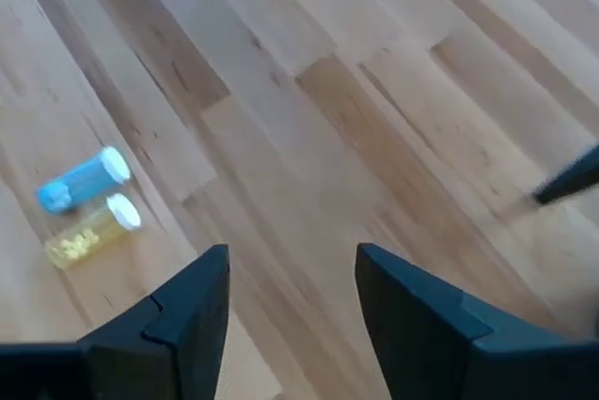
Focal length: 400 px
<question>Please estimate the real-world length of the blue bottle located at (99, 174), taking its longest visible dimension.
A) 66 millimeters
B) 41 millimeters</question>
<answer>A</answer>
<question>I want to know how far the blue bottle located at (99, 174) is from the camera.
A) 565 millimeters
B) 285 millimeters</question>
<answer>B</answer>
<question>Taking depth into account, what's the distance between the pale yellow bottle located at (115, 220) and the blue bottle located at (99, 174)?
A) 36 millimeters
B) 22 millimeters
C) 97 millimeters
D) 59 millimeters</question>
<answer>A</answer>
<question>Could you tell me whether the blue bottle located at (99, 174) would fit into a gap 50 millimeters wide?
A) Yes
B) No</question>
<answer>A</answer>
